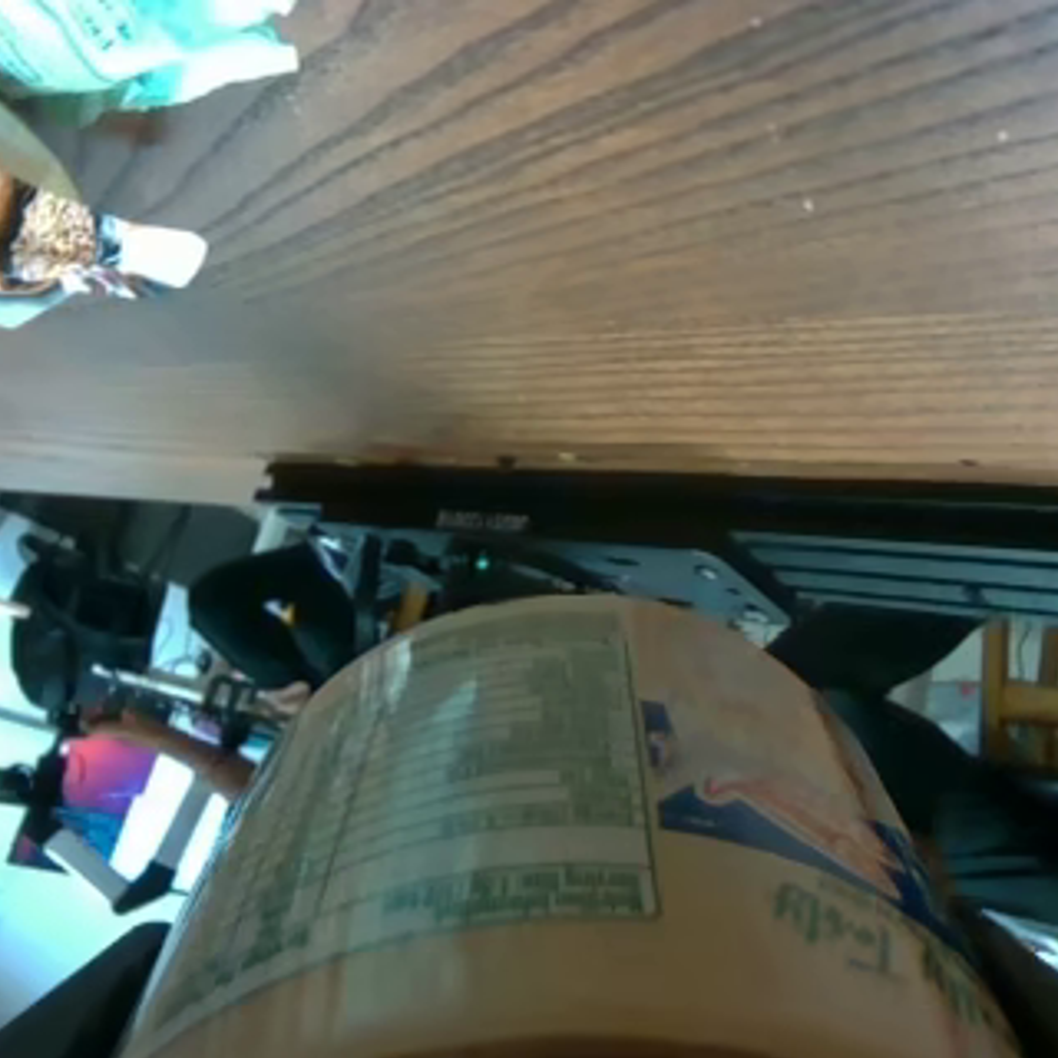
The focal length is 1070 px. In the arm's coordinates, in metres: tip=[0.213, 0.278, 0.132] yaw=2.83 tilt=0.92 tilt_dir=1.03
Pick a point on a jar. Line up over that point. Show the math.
Jar: at (543, 864)
Going straight down, the gripper lands: above the picture
Error right in the picture ≈ -0.006 m
Error up in the picture ≈ 0.035 m (as if seen from straight overhead; perspective puts the point's pixel below the landing spot)
Picture right, in the arm's axes = (cos(yaw), sin(yaw)) = (cos(2.83), sin(2.83)) = (-0.952, 0.307)
Picture up, in the arm's axes = (-sin(yaw), cos(yaw)) = (-0.307, -0.952)
Move = error right · picture right + error up · picture up = -0.006 · (-0.952, 0.307) + 0.035 · (-0.307, -0.952) = (-0.005, -0.035) m
Target = tip + move = (0.213, 0.278) + (-0.005, -0.035) = (0.208, 0.243) m
Length of the move = √((-0.005)² + (-0.035)²) = 0.035 m
Already lined up (within 0.02 m)? 0.035 ≥ 0.02, so no
